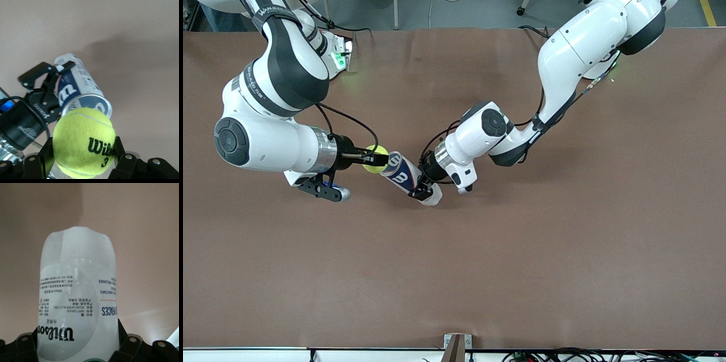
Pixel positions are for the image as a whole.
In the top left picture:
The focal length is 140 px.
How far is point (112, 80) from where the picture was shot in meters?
0.456

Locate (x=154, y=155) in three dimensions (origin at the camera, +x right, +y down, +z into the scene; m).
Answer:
(0.271, 0.274, 0.584)

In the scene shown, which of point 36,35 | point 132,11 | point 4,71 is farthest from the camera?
point 4,71

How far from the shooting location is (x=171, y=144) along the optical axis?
0.527 meters

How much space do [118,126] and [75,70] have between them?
1.193ft

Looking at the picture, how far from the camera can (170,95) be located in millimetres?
428

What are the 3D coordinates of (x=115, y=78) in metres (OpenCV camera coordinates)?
(0.081, -0.035, 0.449)

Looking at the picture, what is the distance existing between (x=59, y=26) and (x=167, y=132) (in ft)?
1.651

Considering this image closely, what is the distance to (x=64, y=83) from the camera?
0.786 ft

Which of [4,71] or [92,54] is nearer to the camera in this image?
[92,54]

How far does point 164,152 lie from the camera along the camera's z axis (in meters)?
0.559

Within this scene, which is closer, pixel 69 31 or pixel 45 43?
pixel 69 31

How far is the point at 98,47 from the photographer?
413 millimetres

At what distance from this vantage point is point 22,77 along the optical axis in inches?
9.07

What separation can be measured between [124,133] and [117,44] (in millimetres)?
343

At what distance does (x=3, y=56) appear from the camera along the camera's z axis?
525mm

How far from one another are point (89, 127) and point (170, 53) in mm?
344
